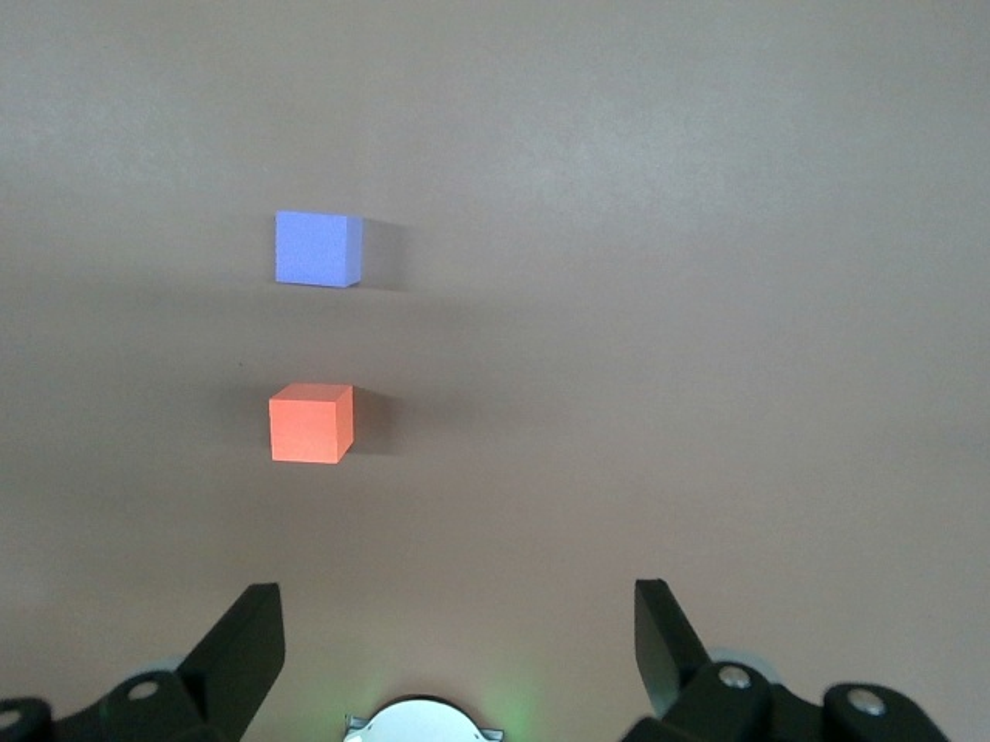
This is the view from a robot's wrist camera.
which way does the blue block seen at (x=317, y=246) move in the image to get to the orange block seen at (x=311, y=416), up or down?
down
In this frame, does nudging the orange block seen at (x=311, y=416) right put more distance between it and the gripper? Return a boolean.
false
From the camera's view, does the gripper sit left or right of the blue block seen at (x=317, y=246)?
right
